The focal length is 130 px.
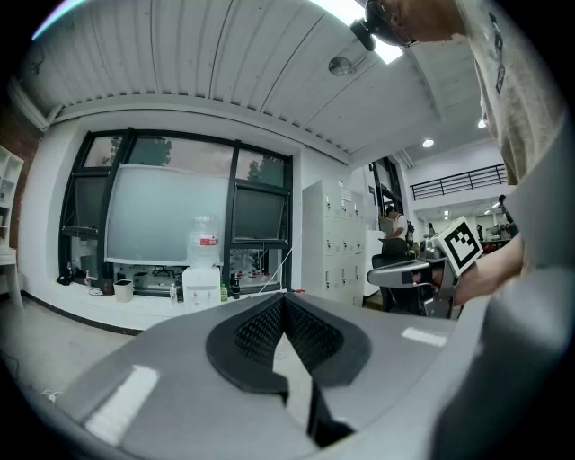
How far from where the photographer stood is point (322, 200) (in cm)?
148.8

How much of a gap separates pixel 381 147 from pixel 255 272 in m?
3.011

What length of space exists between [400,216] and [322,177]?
64.73 inches

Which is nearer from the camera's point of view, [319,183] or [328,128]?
[319,183]

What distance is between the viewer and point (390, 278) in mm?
173

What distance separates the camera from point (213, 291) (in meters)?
0.987

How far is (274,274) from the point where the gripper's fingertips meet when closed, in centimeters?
206.7

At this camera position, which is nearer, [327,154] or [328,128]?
[328,128]

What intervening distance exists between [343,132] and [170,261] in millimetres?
3190

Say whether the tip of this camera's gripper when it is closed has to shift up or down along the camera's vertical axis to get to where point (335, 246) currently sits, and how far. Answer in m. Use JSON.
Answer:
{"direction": "down", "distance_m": 0.173}

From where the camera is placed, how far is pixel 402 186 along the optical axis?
504.4 cm

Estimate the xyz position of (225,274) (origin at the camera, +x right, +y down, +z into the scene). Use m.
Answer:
(-0.740, 0.591, 1.559)

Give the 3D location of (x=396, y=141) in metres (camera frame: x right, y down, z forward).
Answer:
(1.861, -1.425, 1.628)

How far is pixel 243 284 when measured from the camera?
1.848 m

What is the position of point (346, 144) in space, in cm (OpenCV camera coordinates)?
(117.6, -157.9, 219.6)

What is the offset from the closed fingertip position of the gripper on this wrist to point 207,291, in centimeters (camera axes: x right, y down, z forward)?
(-63.7, 47.8, 85.8)

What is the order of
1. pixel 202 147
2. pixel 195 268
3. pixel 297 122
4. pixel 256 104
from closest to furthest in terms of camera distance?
pixel 195 268, pixel 256 104, pixel 202 147, pixel 297 122

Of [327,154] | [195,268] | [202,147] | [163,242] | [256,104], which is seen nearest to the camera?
[195,268]

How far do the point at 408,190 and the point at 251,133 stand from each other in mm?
7333

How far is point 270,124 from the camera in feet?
5.469

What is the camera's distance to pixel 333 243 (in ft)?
4.938

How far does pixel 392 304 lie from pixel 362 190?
2.541 meters

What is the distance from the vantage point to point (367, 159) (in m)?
2.183

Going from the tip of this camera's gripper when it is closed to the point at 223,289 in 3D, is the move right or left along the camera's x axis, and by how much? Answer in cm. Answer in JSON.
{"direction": "left", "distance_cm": 72.3}

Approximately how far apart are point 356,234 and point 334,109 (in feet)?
5.944

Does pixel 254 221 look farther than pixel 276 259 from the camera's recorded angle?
No

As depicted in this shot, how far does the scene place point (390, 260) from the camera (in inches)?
41.18
